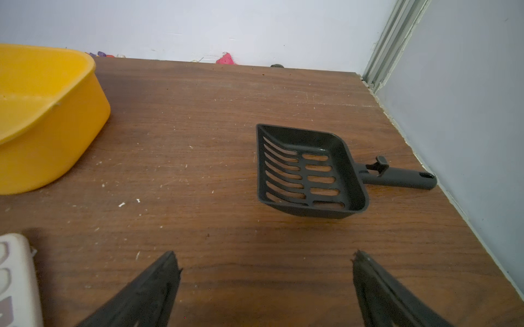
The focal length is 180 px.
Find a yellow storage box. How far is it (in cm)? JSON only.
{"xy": [55, 109], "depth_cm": 16.3}
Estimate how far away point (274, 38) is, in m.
0.355
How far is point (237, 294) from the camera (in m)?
0.145
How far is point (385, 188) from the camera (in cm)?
22.0
